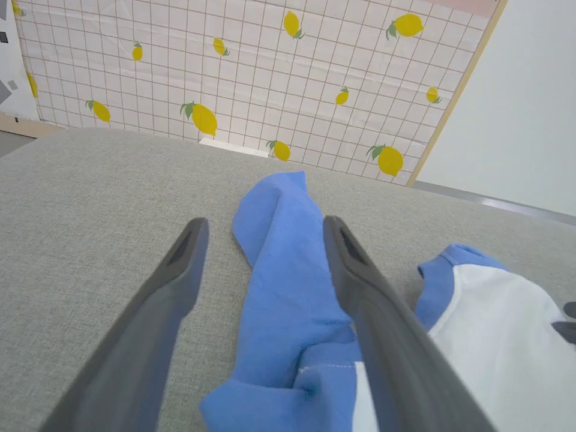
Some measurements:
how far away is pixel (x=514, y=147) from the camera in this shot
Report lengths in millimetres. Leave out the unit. 1097
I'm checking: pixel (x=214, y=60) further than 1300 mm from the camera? no
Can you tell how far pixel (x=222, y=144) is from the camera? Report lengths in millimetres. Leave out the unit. 923
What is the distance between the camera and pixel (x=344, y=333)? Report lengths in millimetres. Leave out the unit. 178
